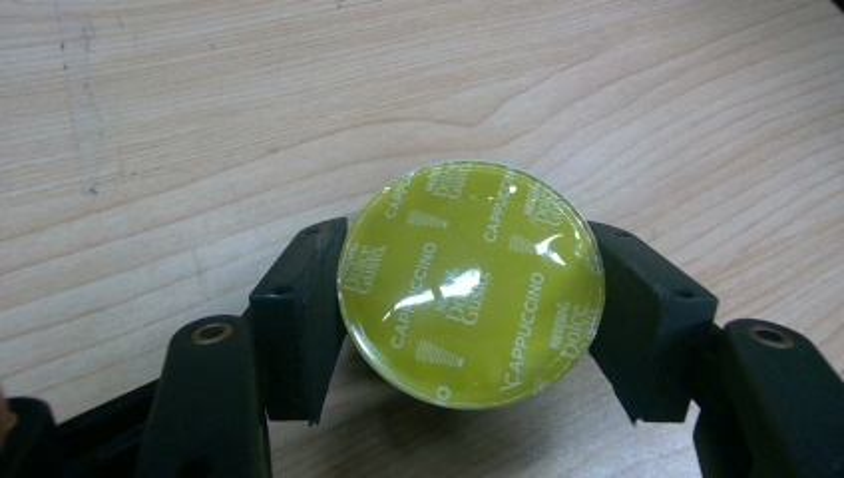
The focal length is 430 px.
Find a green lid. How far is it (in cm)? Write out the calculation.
Position in the image: (470, 275)
Endpoints: (339, 284), (602, 284)
Size in pixels = 602 − 339 = 263 px
Physical size ≈ 4.7 cm
Depth = focal length × physical size / size in pixels = 430 × 4.7 / 263 = 7.7 cm
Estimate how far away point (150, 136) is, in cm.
13.9
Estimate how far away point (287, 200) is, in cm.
13.2
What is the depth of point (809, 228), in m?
0.136
